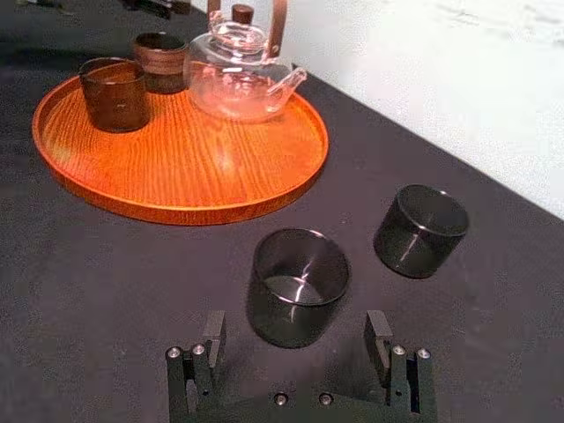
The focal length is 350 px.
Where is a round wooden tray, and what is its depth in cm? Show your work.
Pixel: (195, 167)
Opposite edges: (35, 144), (322, 166)
Size in the image = √((322 - 35)² + (166 - 144)²) = 288 px
Physical size ≈ 28.9 cm
Depth = focal length · physical size / size in the image = 350 · 28.9 / 288 = 35.1 cm
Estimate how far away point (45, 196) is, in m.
0.31
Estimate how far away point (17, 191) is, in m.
0.31
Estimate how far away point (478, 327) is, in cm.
28.9
